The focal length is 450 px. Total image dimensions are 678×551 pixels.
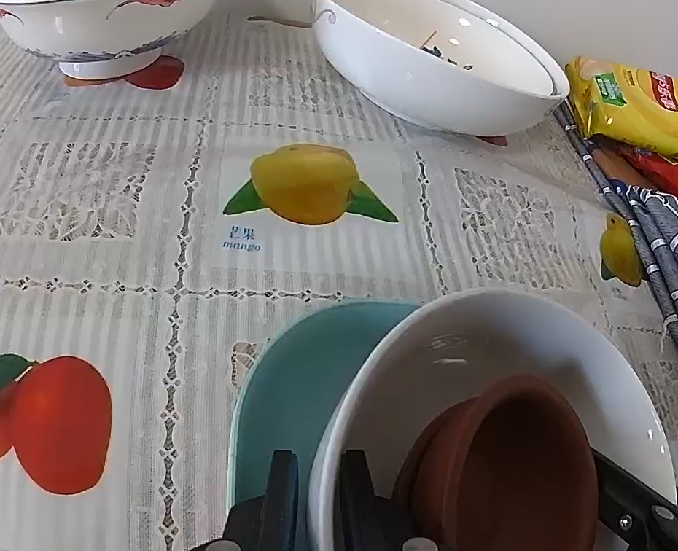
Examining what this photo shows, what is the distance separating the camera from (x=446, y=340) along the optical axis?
12.5 centimetres

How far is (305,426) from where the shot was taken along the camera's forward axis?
122mm

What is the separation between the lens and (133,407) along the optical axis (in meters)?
0.145

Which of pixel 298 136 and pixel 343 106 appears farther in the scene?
pixel 343 106

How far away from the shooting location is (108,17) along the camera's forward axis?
0.186m

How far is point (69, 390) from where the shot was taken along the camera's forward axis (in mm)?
141

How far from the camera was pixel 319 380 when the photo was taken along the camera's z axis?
13.0 centimetres

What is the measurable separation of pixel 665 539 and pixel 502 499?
0.054 meters

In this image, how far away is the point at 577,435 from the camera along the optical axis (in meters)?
0.116

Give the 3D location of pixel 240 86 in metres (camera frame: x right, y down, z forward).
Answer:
(-0.062, -0.127, 0.273)

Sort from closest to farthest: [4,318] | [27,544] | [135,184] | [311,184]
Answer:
[27,544] → [4,318] → [135,184] → [311,184]

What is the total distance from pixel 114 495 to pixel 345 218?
0.531 ft

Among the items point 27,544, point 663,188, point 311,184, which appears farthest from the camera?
point 663,188

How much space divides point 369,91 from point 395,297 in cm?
14.1

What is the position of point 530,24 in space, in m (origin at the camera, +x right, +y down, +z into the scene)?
(0.202, -0.275, 0.393)

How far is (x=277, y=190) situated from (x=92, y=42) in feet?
0.461

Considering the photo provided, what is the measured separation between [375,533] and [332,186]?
0.591 ft

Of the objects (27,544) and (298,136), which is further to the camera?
(298,136)

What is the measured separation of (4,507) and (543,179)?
37.5 centimetres

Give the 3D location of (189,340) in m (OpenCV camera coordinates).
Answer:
(-0.058, 0.024, 0.166)

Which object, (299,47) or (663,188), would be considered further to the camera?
(663,188)

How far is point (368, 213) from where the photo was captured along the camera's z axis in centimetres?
22.9

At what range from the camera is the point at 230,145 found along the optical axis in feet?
0.768
